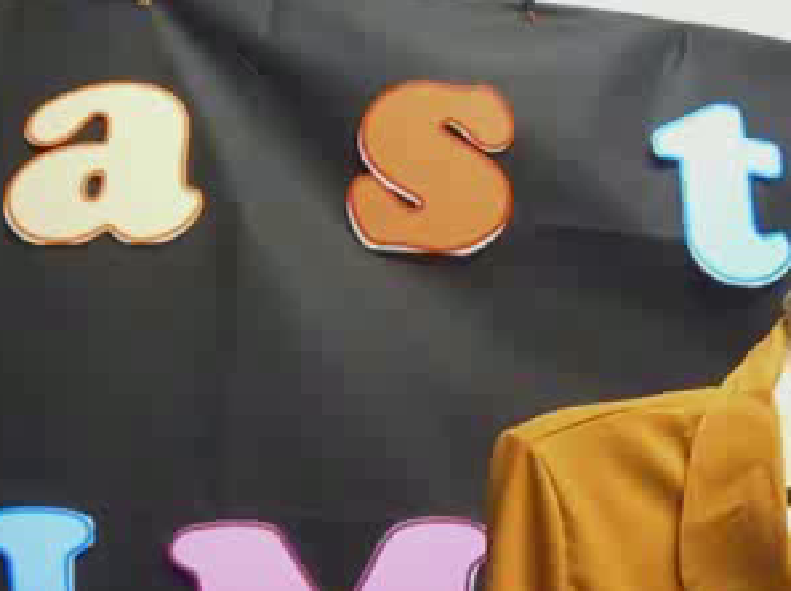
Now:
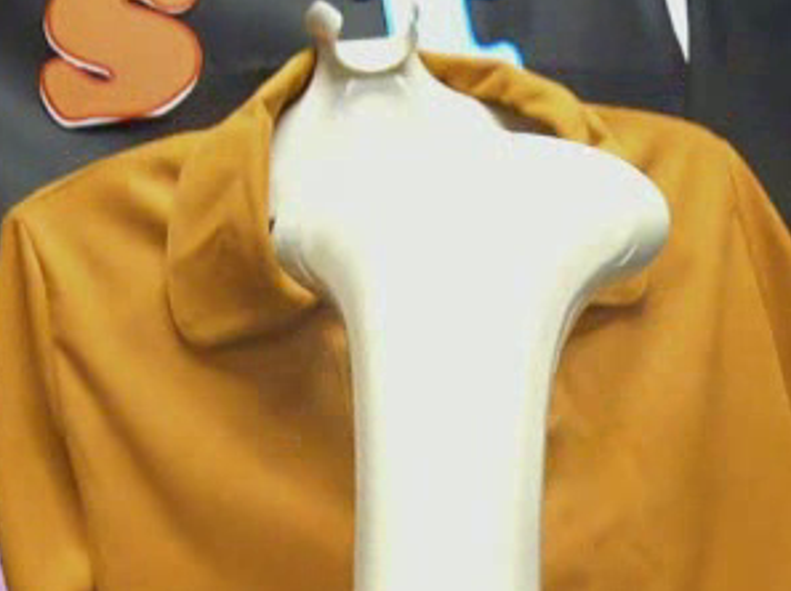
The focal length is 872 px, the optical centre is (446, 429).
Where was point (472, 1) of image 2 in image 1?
[755, 183]
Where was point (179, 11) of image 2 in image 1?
[494, 151]
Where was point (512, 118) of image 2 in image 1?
out of view
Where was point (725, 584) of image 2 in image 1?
out of view
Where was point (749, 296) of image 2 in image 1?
out of view
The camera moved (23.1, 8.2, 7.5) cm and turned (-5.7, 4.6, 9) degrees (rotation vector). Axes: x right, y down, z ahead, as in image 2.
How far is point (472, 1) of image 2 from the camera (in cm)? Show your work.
Same point in image 1: (755, 183)
Lens distortion: too large to triangulate
Estimated depth ≈ 103.6 cm
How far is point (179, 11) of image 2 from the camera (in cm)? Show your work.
Same point in image 1: (494, 151)
Lens distortion: too large to triangulate
Estimated depth ≈ 91.7 cm
